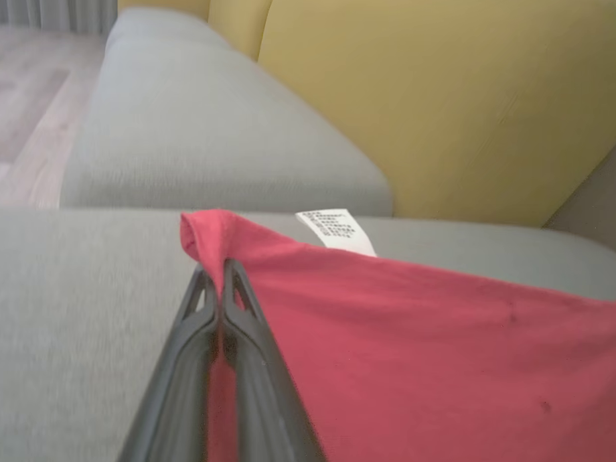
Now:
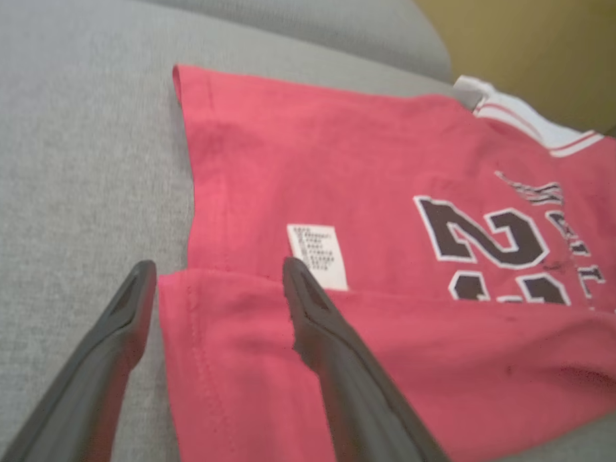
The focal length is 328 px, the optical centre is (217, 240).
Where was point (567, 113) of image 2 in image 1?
[511, 207]
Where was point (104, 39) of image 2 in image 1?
[19, 293]
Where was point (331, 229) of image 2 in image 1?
moved
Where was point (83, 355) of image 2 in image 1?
on the gripper
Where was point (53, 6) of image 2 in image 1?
out of view
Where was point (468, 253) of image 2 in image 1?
out of view
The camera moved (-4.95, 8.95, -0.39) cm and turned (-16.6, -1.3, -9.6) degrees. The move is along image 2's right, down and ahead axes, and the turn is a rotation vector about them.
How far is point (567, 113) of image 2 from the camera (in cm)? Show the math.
Same point in image 1: (511, 207)
Lens distortion: too large to triangulate
Depth ~ 51.8 cm
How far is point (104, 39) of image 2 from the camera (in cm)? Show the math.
Same point in image 1: (19, 293)
Lens distortion: small
Without the rotation = (19, 293) rotated by (16.6, 1.3, 9.6) degrees = (29, 164)
Shift in y = 164 - 39 = 125 px
Pixels from centre = 164 - 240 = -76 px
Depth = (focal length * move down - pixels from centre * move ahead) / shift = (328 * 8.95 - (-76) * (-0.39)) / 125 = (2935.6 - 29.64) / 125 = 2905.96 / 125 = 23.2 cm
